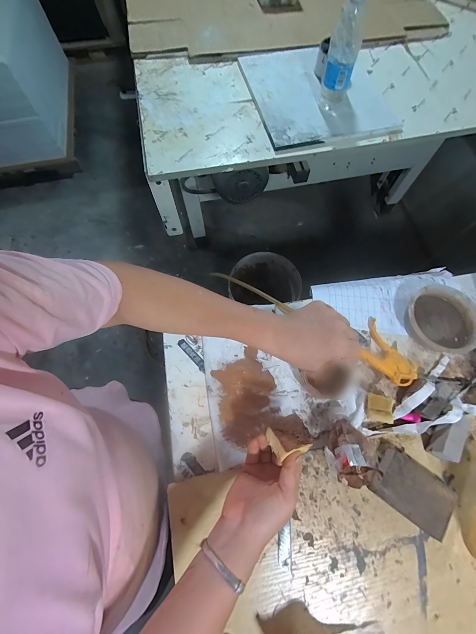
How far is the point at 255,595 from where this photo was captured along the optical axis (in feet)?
1.177

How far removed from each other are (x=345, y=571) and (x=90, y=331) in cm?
46.2

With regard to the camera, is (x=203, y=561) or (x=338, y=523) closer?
(x=203, y=561)

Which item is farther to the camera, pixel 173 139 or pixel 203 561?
pixel 173 139

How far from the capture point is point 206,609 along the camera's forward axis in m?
0.262

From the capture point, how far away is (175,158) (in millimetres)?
629

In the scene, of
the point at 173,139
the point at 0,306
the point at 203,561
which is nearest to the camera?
the point at 0,306

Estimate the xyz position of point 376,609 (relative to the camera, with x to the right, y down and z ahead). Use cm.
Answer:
(18.5, 38.9, 35.7)

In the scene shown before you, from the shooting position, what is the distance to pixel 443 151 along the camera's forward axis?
1319 mm

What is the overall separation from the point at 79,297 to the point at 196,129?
2.041 feet

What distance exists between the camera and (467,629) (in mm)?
351

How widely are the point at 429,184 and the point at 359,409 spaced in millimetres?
1611

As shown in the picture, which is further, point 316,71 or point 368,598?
point 316,71

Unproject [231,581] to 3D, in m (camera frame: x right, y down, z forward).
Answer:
(-0.006, 0.266, 0.272)

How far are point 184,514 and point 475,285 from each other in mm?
687

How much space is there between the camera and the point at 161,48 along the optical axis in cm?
75.1

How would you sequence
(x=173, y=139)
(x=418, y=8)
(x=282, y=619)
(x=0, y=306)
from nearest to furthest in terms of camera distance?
(x=0, y=306)
(x=282, y=619)
(x=173, y=139)
(x=418, y=8)

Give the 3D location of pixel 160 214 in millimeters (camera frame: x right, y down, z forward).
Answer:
(-225, -302, 784)

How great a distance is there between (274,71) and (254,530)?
40.46 inches

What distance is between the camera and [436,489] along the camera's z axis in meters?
0.382

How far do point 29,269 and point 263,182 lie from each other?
697 mm

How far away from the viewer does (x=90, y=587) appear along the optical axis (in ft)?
0.709

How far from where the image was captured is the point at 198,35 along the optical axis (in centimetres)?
80.5
